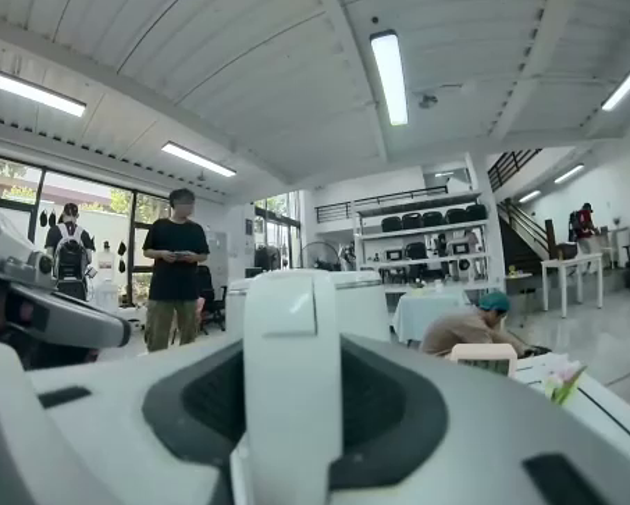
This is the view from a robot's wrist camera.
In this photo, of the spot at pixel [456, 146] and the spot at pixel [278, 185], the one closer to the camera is the spot at pixel [456, 146].
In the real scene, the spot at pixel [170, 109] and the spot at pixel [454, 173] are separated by 894 centimeters, point to point.
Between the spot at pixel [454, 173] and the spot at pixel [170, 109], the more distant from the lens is the spot at pixel [454, 173].
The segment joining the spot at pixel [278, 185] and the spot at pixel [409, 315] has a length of 337 centimeters.
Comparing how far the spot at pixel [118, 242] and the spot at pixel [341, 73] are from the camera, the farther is the spot at pixel [118, 242].
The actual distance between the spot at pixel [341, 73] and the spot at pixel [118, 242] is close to 426 centimeters.
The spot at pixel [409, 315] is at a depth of 206 centimeters.
